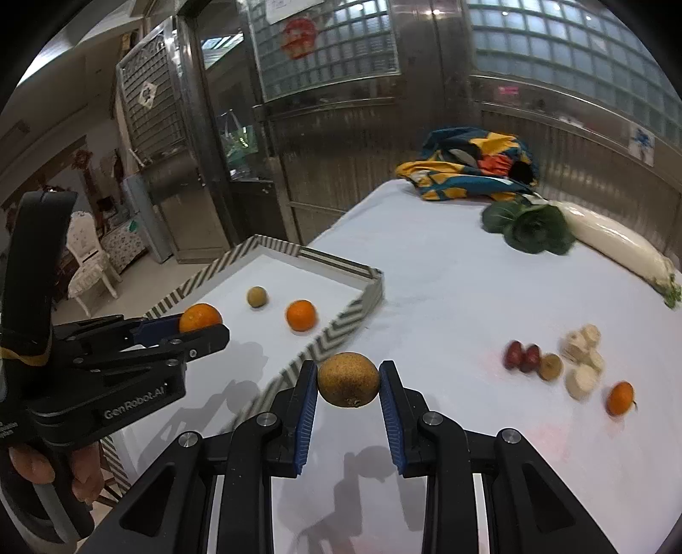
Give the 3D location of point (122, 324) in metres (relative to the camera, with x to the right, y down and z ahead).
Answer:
(-0.155, 0.015, 0.136)

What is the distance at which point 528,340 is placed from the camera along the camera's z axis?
0.715ft

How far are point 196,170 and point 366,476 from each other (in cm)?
199.1

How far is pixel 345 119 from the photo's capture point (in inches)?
28.06

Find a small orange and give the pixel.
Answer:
(620, 399)

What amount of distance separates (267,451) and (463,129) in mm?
700

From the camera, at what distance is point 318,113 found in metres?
0.752

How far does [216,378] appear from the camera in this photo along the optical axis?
0.237 metres

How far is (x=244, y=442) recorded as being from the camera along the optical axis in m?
0.067

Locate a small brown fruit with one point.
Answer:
(550, 367)

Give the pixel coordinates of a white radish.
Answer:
(614, 241)

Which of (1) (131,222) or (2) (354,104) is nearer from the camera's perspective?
(2) (354,104)

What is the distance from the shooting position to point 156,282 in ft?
6.649

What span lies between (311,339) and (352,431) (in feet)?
0.344

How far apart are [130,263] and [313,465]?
142.83 inches

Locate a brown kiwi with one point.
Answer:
(348, 379)

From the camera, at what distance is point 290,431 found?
7.6cm

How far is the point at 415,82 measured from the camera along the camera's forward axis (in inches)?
19.41

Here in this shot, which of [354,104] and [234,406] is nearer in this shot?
[234,406]

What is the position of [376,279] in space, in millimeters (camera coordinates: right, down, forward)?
(34, -23, 263)

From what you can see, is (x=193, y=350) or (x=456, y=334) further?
(x=456, y=334)
